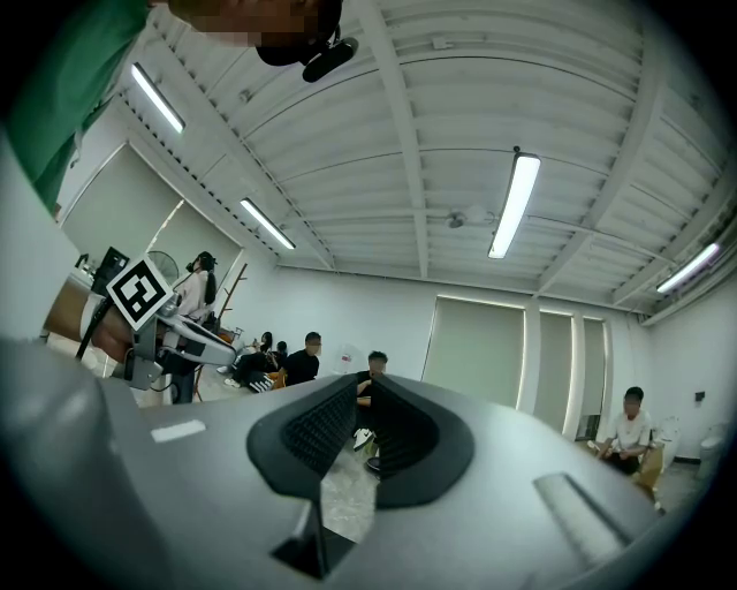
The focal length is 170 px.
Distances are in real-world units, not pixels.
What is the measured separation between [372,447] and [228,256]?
4.64m

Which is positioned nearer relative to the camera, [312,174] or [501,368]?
[312,174]

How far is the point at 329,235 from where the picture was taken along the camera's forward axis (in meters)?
2.83

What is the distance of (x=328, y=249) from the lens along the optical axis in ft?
10.70

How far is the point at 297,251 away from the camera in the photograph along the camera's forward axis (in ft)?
12.58

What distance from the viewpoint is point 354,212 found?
7.020ft

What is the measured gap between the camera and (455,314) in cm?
263.6

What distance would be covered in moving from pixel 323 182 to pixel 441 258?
6.376 feet

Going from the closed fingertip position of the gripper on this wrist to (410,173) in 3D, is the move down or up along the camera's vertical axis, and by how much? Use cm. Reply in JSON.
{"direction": "up", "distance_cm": 106.1}

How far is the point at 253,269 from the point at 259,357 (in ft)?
7.81

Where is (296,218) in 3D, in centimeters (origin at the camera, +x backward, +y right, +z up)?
(-246.4, -104.2, 109.7)

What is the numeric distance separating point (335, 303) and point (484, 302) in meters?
2.65

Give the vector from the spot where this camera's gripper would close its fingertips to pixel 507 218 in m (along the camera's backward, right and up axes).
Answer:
(-1.090, 1.229, 0.671)

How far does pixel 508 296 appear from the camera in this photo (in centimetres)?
243.8

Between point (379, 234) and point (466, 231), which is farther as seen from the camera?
point (379, 234)

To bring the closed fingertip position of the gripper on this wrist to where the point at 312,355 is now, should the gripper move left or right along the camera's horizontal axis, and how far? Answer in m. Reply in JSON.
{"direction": "left", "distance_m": 0.656}

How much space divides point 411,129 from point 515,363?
314.5 cm

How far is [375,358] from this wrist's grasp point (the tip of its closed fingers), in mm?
2075

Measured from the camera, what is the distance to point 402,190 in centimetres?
168.8

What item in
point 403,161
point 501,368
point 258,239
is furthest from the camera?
point 258,239

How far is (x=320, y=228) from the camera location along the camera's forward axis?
273.1 cm

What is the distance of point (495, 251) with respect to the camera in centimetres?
157.9

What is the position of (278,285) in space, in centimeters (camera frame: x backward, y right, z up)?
(-408.8, -215.5, 12.6)

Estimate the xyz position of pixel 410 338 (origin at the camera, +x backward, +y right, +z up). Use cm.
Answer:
(-266.8, 72.2, -76.0)

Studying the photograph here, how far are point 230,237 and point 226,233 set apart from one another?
0.16 meters

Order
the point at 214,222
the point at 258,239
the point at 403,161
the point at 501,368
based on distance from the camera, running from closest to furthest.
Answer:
the point at 403,161, the point at 501,368, the point at 214,222, the point at 258,239

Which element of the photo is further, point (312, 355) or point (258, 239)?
point (258, 239)
